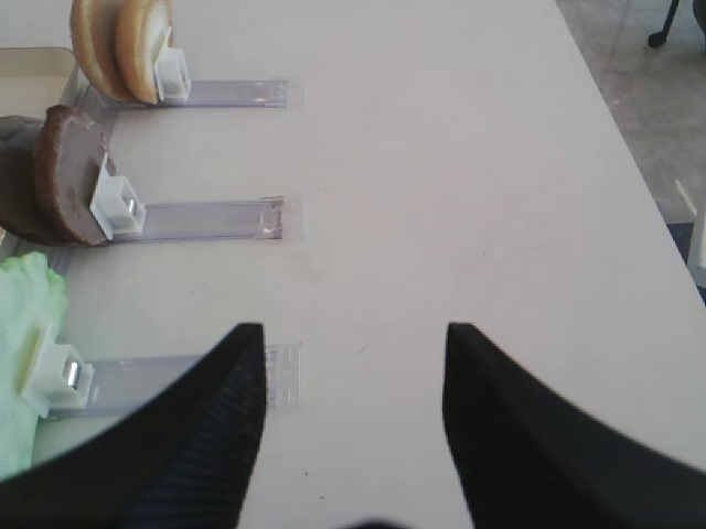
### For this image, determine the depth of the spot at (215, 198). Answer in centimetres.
Approximately 37.2 cm.

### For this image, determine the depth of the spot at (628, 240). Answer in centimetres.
Approximately 37.7 cm.

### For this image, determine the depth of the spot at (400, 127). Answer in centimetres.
Approximately 43.3 cm.

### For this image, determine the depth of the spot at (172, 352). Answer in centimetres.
Approximately 30.2 cm.

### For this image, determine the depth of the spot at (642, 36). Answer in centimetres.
Approximately 194.9 cm.

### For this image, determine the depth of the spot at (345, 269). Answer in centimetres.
Approximately 34.3 cm.

